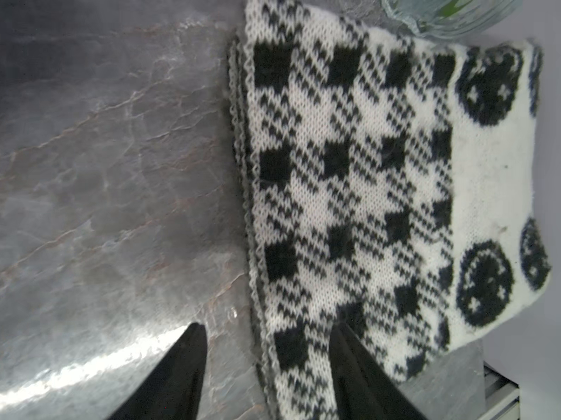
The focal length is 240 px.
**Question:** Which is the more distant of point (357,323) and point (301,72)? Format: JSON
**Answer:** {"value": "point (357,323)"}

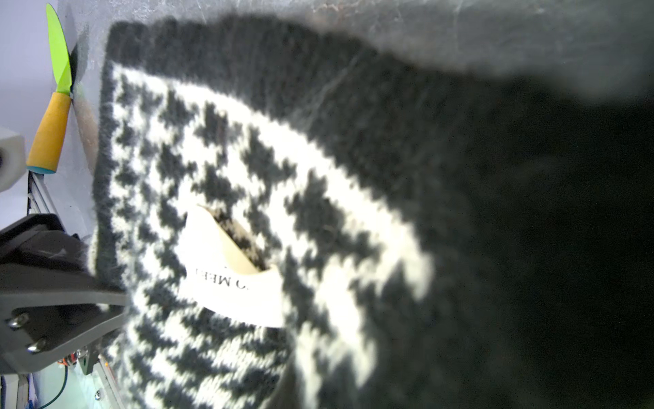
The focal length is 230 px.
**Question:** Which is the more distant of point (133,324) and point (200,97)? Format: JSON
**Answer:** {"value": "point (133,324)"}

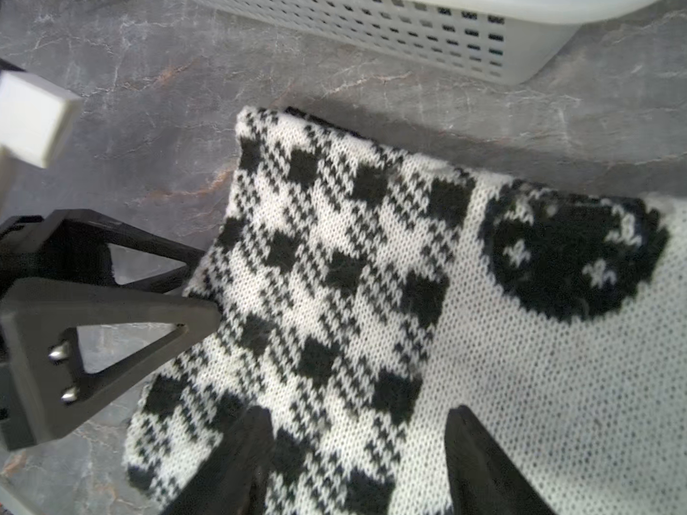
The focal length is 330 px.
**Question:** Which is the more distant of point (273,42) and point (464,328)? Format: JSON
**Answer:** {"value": "point (273,42)"}

